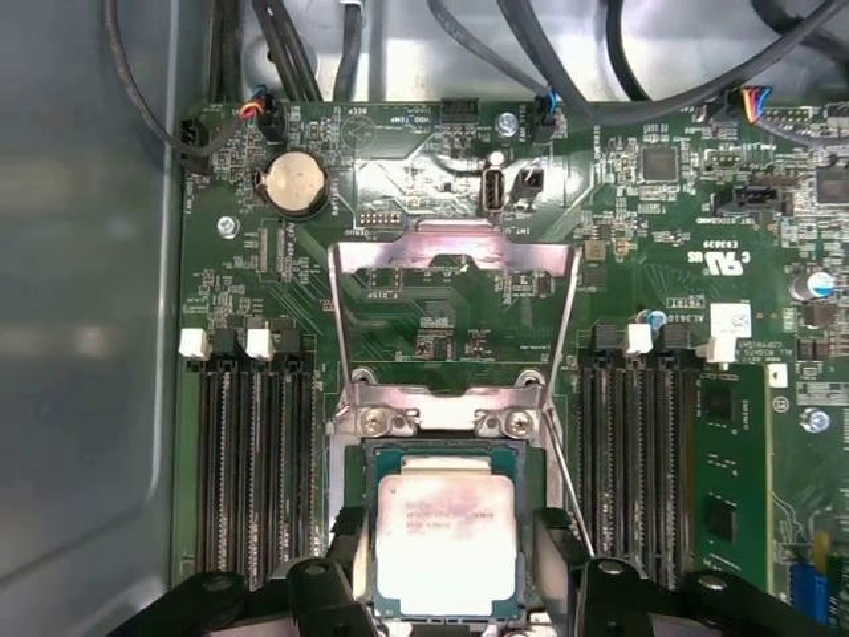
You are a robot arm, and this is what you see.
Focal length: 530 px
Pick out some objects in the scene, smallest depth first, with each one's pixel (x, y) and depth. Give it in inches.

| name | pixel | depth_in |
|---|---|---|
| black cable | [110, 21] | 5.5 |
| green motherboard | [702, 388] | 6.3 |
| blue connector | [809, 591] | 6.3 |
| black cable | [813, 19] | 6.3 |
| cylindrical capacitor | [820, 284] | 6.5 |
| cylindrical capacitor | [657, 319] | 6.5 |
| black USB port | [492, 194] | 6.5 |
| black RAM slot | [665, 477] | 6.6 |
| metal CPU socket bracket | [525, 410] | 6.6 |
| black RAM slot | [620, 458] | 6.7 |
| black RAM slot | [634, 417] | 6.7 |
| black RAM slot | [208, 418] | 6.8 |
| cylindrical capacitor | [295, 182] | 6.8 |
| black cable | [625, 76] | 7.2 |
| black cable | [279, 53] | 7.5 |
| black cable | [309, 86] | 7.6 |
| black cable | [344, 86] | 7.6 |
| black cable | [231, 63] | 7.7 |

